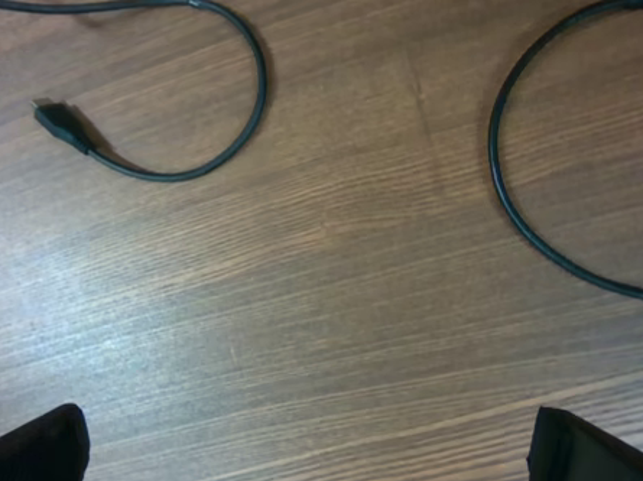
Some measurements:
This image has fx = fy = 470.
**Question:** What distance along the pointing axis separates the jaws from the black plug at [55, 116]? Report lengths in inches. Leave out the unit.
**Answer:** 9.7

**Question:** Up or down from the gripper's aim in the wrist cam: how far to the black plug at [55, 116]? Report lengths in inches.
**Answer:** up by 1.2

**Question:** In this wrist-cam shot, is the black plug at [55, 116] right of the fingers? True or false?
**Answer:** False.

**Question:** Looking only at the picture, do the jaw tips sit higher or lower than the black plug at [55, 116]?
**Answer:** Lower.

